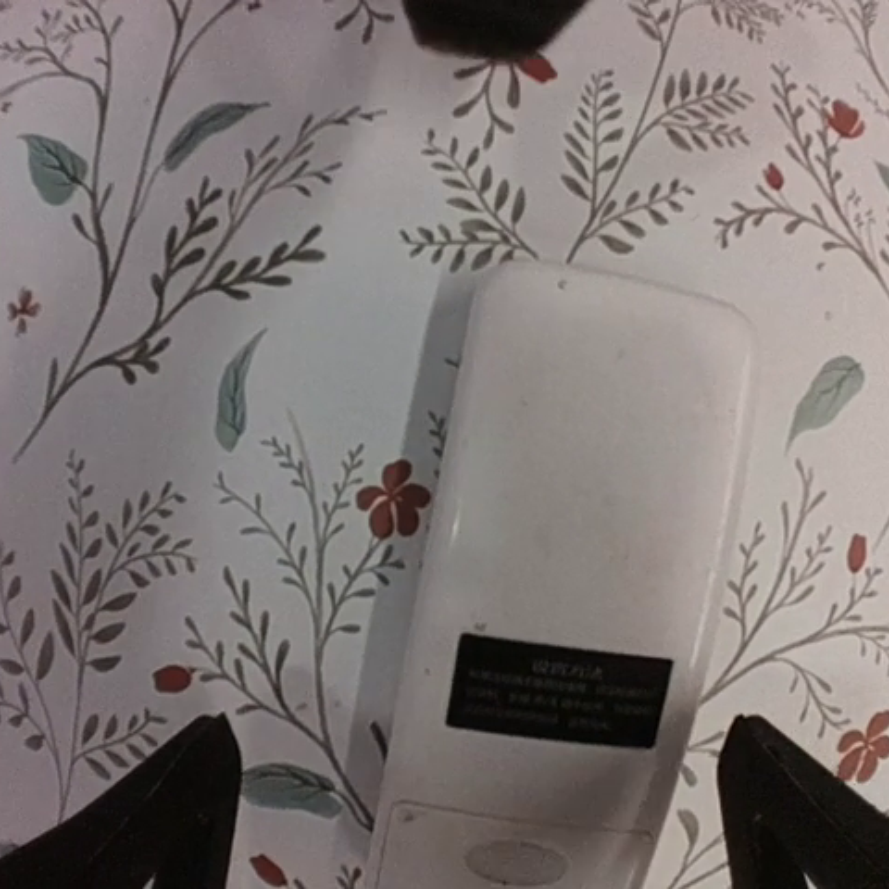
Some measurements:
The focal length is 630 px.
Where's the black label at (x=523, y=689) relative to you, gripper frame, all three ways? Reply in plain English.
In the end effector's own frame, reaching the black label at (x=523, y=689) takes a move of 0.7 cm to the right, 0.6 cm up and 1.1 cm forward.
